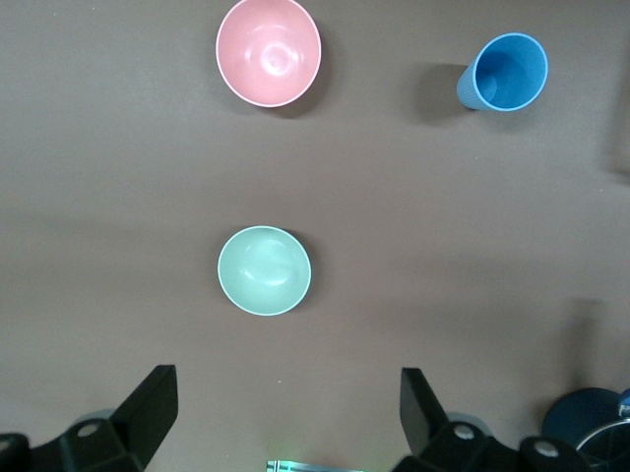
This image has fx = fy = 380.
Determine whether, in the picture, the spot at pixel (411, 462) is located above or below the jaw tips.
The spot at pixel (411, 462) appears below the jaw tips in the picture.

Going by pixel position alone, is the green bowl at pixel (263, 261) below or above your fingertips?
The green bowl at pixel (263, 261) appears above the fingertips in the picture.

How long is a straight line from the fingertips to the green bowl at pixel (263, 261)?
Something like 17.1in.

